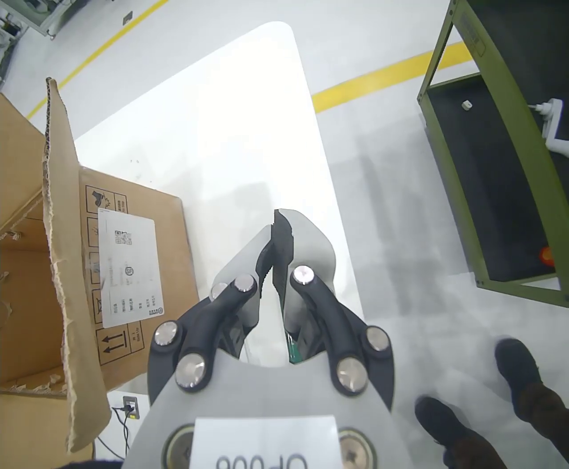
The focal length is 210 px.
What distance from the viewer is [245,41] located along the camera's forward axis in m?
0.369

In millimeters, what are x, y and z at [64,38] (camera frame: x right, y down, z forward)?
(-2291, -1989, 2000)

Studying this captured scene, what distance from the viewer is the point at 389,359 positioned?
0.064 meters

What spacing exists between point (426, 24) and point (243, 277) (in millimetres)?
1379

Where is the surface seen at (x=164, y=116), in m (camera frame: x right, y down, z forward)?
(-0.224, -0.212, 0.412)

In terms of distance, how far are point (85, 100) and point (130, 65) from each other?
519 millimetres

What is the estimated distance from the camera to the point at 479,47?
0.383m

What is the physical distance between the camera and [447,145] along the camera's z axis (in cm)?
65.7

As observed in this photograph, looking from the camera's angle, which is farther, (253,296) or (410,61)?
(410,61)

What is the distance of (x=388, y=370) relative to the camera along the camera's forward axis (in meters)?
0.061

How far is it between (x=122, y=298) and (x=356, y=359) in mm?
244

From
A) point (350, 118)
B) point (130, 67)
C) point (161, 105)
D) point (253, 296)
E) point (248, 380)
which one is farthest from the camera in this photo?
point (130, 67)

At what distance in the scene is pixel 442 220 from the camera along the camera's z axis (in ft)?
2.458

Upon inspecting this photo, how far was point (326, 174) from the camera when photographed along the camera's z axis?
0.287 m

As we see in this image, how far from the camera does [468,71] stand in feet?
2.534

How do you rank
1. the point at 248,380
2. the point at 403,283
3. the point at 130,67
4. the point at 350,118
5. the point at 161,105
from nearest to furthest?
the point at 248,380
the point at 161,105
the point at 403,283
the point at 350,118
the point at 130,67

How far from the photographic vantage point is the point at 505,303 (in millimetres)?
650

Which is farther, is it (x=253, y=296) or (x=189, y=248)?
(x=189, y=248)

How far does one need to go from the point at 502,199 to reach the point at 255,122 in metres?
0.754

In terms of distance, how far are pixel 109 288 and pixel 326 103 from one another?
104.8 cm

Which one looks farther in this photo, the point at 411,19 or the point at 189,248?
the point at 411,19

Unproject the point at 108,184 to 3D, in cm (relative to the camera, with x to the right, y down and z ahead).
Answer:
(-18.9, -4.4, 23.2)

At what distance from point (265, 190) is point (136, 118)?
35.4cm
